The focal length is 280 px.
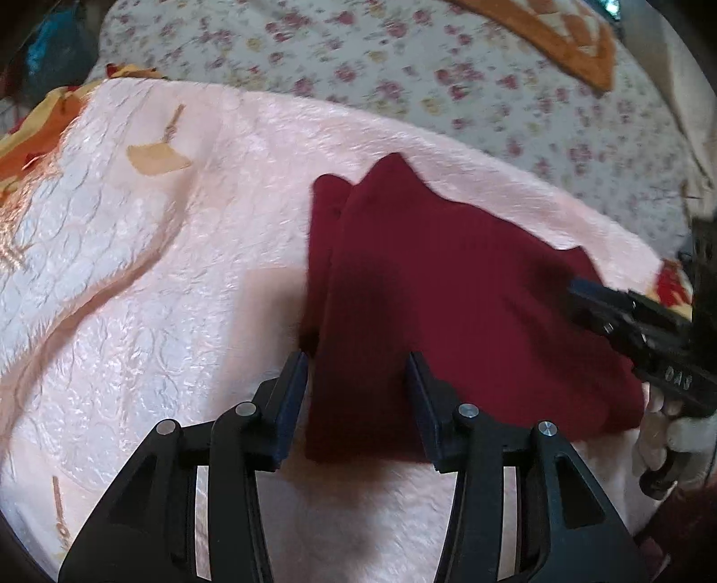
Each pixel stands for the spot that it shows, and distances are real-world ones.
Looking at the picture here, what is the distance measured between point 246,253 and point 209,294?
0.045 meters

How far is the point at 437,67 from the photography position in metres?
0.268

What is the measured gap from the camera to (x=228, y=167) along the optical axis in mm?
242

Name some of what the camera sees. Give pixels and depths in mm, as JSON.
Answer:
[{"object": "pink quilt", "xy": [157, 292], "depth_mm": 164}, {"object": "dark red garment", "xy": [448, 314], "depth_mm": 163}]

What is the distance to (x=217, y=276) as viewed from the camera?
7.27 inches

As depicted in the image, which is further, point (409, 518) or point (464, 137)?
point (464, 137)

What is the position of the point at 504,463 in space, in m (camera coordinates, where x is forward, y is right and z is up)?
(0.062, 0.045, -0.051)

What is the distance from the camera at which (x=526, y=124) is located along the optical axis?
29.7 centimetres

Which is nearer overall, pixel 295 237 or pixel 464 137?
pixel 295 237

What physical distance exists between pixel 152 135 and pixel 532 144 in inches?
19.17

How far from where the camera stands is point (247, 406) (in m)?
0.077

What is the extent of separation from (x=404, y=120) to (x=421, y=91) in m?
0.054

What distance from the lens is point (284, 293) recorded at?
0.591 feet

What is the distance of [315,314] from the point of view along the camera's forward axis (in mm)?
166

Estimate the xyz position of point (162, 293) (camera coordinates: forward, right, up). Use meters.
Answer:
(0.165, -0.139, 0.001)

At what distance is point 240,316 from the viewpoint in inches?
6.51

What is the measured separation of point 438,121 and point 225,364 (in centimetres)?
35.8
